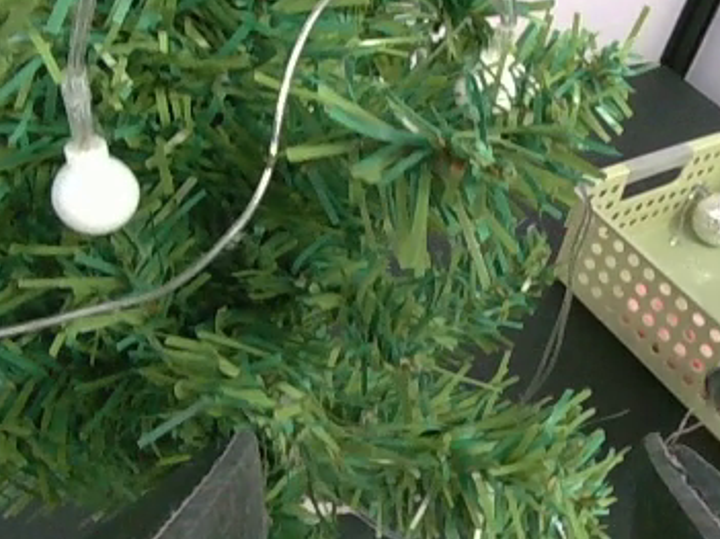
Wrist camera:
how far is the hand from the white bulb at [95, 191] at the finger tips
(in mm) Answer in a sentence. The distance separating the white bulb at [95, 191] from the fingertips is 92 mm.
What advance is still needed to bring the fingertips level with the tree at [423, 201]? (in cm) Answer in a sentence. The tree at [423, 201] lies ahead of the gripper tips, along the gripper axis, by 5.3 cm.
